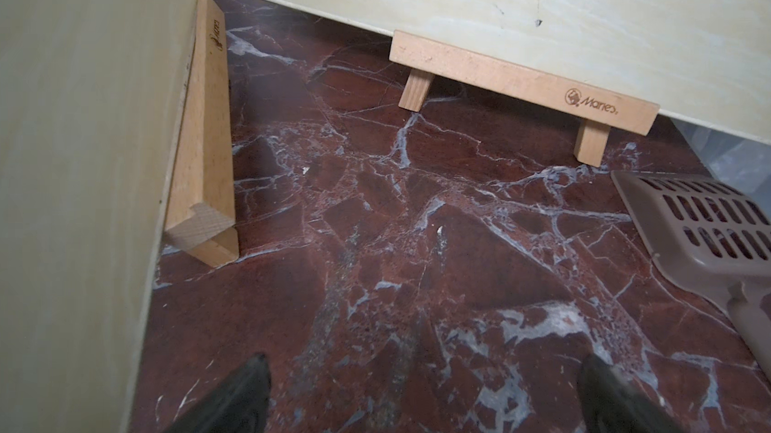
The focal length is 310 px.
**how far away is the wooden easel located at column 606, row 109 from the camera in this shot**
21.8 cm

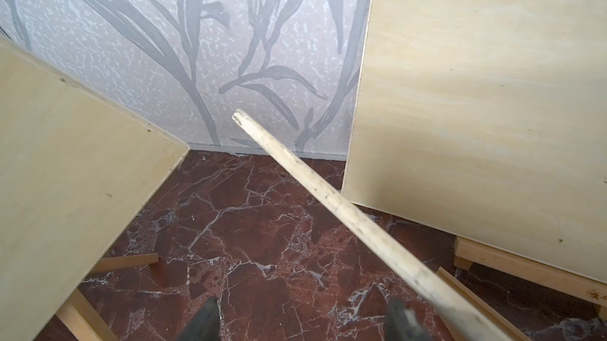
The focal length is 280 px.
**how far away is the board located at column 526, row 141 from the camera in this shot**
31.2 cm

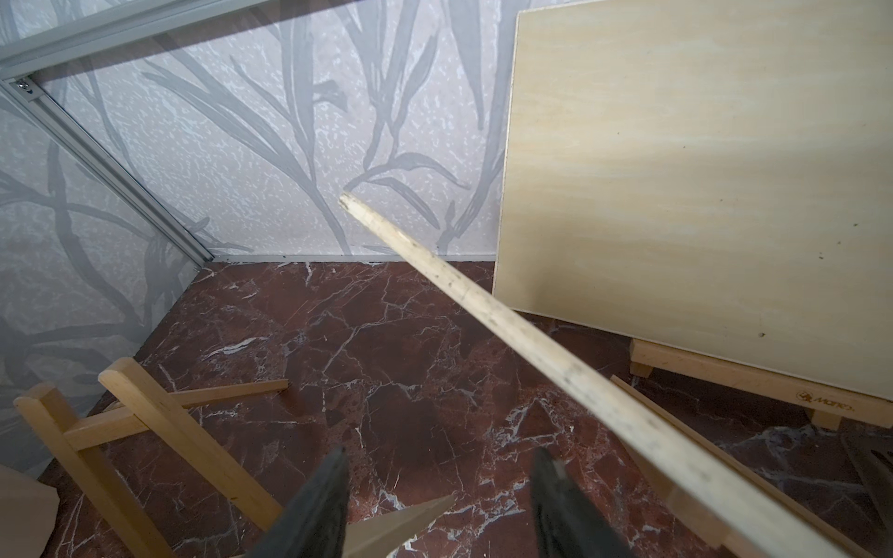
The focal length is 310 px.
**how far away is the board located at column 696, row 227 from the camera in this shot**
29.4 cm

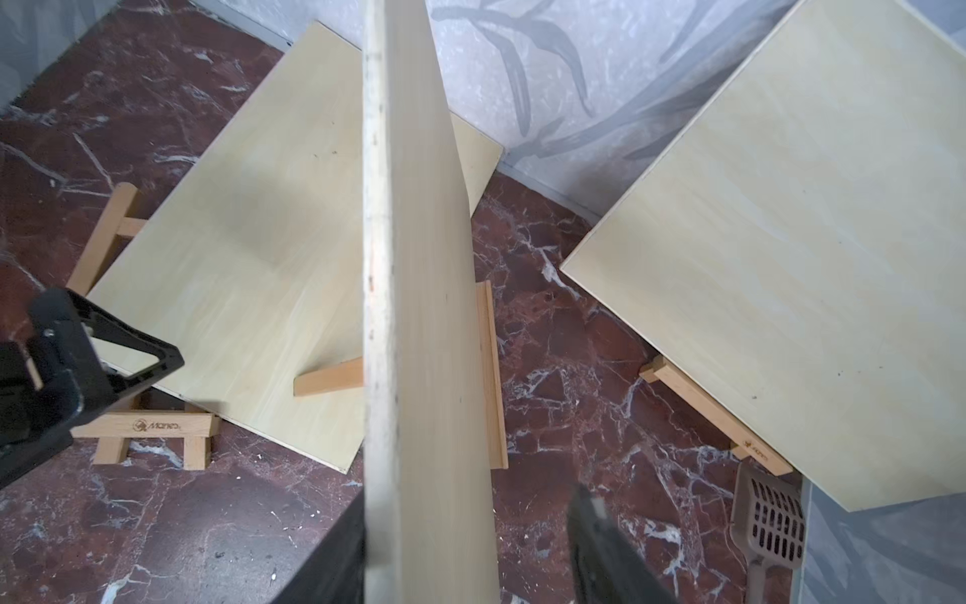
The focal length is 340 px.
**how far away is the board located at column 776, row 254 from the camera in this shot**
31.9 cm

